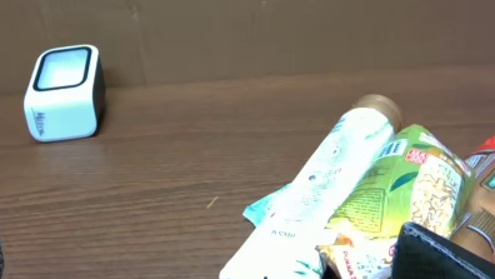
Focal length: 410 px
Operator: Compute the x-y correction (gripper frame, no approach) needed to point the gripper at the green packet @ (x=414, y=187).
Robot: right: 13.6 cm, down: 8.5 cm
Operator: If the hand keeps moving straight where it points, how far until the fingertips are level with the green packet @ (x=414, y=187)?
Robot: 13.5 cm
